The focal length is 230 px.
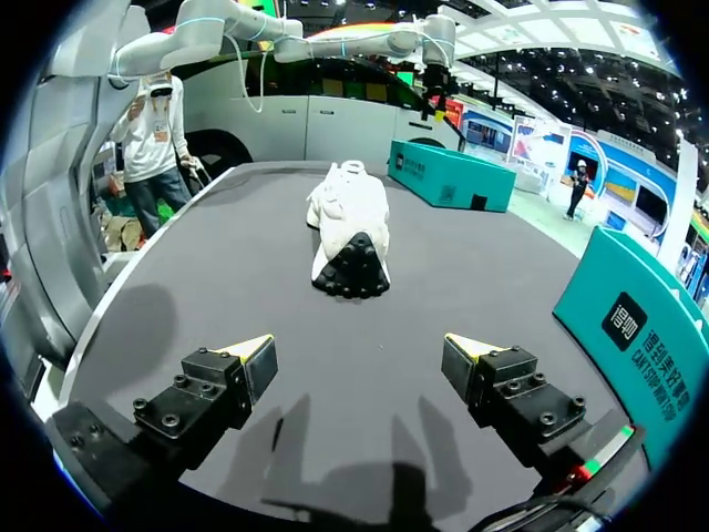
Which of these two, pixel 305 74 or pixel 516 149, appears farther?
pixel 516 149

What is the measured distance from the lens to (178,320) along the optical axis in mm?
190

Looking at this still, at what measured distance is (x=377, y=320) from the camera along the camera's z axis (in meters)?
0.233

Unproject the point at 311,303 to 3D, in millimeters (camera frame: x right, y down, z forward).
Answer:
(-51, 52, 246)

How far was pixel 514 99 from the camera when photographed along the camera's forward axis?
4415 mm

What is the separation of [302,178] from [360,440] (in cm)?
72.0

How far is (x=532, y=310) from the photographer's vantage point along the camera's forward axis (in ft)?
0.830

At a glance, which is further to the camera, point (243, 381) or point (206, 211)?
point (206, 211)

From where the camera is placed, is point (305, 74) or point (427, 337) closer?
point (427, 337)

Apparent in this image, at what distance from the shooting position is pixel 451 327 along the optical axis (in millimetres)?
229

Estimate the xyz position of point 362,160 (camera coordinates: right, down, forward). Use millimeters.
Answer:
(41, -1135, 2664)

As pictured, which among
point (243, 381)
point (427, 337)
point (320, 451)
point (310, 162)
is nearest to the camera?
point (243, 381)

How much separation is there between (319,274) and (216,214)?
0.332 meters

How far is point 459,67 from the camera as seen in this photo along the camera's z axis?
416.3 cm

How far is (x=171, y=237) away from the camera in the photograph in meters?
0.336

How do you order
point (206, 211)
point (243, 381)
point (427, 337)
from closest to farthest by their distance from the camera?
point (243, 381)
point (427, 337)
point (206, 211)

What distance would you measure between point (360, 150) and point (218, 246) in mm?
2583

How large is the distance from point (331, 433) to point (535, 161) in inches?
273.60

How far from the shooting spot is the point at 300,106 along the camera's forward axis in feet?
7.065

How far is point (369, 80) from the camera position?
7.171 feet

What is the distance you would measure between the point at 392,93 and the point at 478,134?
4001 millimetres

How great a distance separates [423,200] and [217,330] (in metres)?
0.584

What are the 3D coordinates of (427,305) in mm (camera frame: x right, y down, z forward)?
(78, 58, 258)
